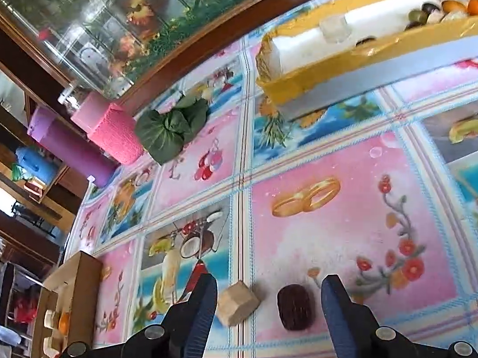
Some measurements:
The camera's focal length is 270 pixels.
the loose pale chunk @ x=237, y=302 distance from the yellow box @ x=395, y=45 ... 22 centimetres
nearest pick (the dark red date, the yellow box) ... The dark red date
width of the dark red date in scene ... 2 centimetres
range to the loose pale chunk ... 16 centimetres
